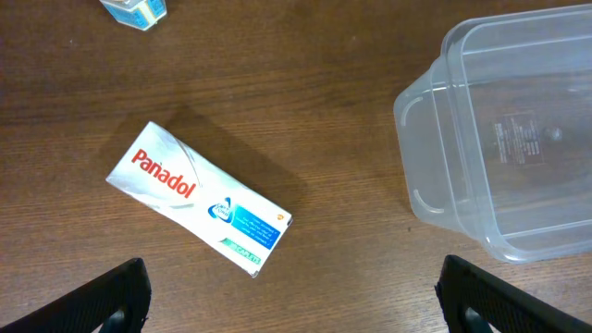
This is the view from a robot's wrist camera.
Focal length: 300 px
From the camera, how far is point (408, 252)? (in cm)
around 24.7 cm

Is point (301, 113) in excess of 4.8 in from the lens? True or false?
true

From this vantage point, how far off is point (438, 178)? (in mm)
around 203 mm

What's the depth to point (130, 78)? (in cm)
around 23.6 cm

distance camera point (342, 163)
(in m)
around 0.248 m

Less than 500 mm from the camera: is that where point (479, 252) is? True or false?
true

